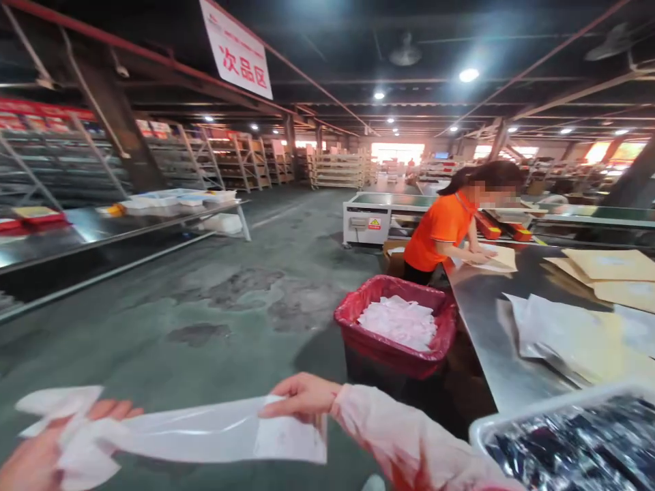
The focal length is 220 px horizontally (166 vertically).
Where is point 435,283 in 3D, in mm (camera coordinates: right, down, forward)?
(900, 415, 1673)

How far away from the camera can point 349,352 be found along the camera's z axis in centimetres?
111.1

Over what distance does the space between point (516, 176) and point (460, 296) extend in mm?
706

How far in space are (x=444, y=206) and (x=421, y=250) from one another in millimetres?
338

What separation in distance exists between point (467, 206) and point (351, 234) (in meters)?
1.822

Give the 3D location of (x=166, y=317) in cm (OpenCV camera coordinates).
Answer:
(-120.6, 72.9, 186.9)

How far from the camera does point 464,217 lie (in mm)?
958

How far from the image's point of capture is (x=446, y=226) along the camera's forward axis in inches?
36.94

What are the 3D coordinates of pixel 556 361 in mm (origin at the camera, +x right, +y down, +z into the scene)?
(662, 449, 524)

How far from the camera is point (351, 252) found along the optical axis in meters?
2.773

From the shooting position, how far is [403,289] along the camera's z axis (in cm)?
112.6

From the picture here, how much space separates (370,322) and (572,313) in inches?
30.55

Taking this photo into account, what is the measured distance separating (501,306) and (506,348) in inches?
9.38

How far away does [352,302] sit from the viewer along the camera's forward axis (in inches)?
38.11

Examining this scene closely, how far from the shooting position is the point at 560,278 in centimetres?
102.7

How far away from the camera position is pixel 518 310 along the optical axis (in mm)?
697

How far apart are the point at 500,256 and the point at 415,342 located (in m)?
0.814

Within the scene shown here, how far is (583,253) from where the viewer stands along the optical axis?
3.139ft
